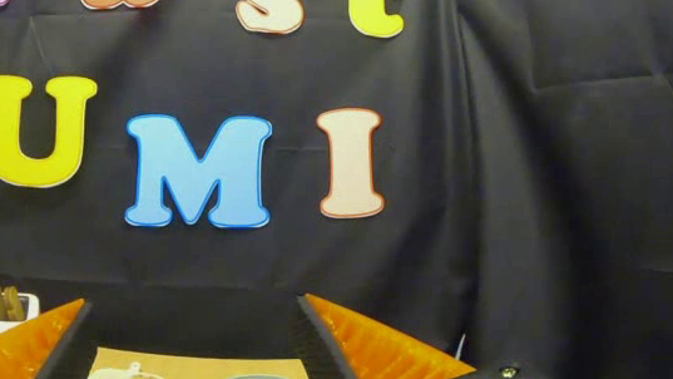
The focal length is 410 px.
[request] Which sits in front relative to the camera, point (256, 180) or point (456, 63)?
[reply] Point (256, 180)
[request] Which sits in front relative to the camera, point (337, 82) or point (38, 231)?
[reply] Point (38, 231)
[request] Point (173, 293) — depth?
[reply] 0.909 m
